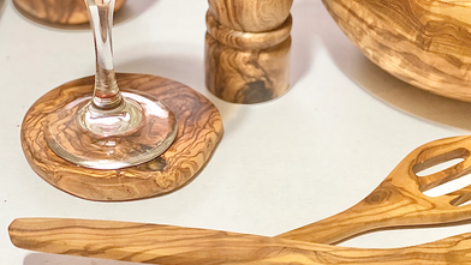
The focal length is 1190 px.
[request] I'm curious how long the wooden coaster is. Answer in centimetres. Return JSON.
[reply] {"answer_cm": 10.8}
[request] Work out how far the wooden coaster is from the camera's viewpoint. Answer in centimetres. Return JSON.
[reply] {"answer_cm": 63.1}
